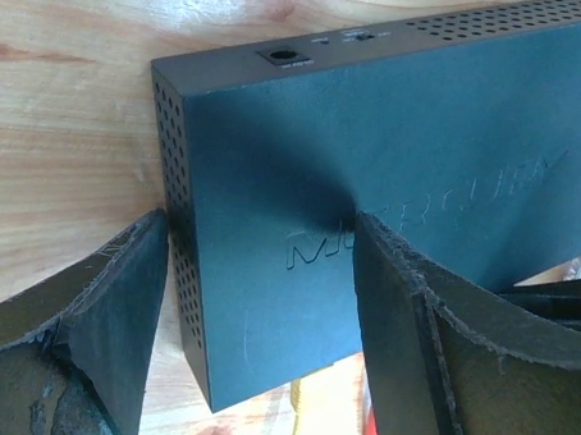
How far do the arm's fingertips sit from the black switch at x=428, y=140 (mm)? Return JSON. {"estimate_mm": 51}
